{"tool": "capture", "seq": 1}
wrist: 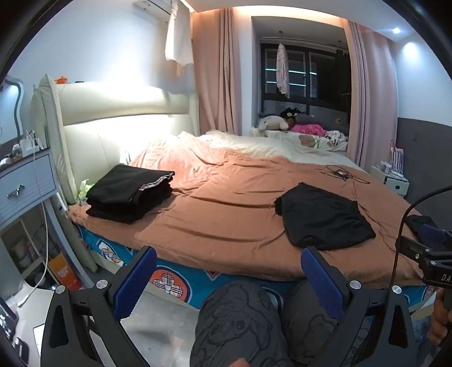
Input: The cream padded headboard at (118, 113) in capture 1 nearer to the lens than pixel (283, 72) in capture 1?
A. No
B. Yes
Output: B
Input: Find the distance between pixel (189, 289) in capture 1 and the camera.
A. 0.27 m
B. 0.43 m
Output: B
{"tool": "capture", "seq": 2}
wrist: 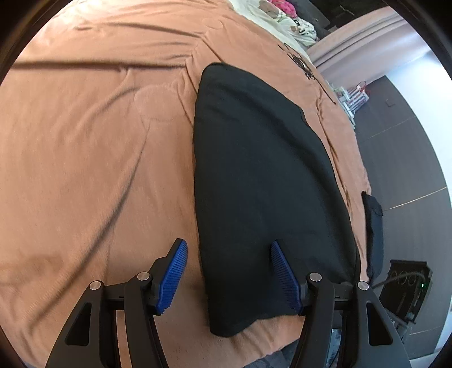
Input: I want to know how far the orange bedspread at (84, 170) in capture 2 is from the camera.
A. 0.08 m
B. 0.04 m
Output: A
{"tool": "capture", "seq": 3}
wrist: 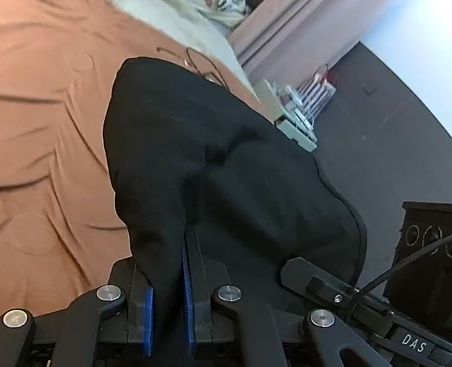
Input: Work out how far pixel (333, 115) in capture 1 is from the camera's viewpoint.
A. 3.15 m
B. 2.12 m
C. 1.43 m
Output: B
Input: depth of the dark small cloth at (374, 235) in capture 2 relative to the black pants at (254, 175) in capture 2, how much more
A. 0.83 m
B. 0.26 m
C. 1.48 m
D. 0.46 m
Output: B
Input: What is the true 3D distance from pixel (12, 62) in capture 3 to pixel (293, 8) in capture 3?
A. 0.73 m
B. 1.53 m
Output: B
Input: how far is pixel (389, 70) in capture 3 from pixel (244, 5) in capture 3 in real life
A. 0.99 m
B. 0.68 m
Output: A
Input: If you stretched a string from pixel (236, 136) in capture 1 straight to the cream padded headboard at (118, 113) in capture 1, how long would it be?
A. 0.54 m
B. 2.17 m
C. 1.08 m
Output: C
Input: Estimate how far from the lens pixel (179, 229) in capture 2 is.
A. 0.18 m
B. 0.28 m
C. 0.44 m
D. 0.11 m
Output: D
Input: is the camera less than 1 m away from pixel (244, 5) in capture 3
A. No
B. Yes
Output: A
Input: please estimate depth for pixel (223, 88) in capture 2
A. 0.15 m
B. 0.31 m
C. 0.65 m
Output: A
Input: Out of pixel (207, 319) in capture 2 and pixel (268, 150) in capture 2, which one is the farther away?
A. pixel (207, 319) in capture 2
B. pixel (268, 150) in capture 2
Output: B
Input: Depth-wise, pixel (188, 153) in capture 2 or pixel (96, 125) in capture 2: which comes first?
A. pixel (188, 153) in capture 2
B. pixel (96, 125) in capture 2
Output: B
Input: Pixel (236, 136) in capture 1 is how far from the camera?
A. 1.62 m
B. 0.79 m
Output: A
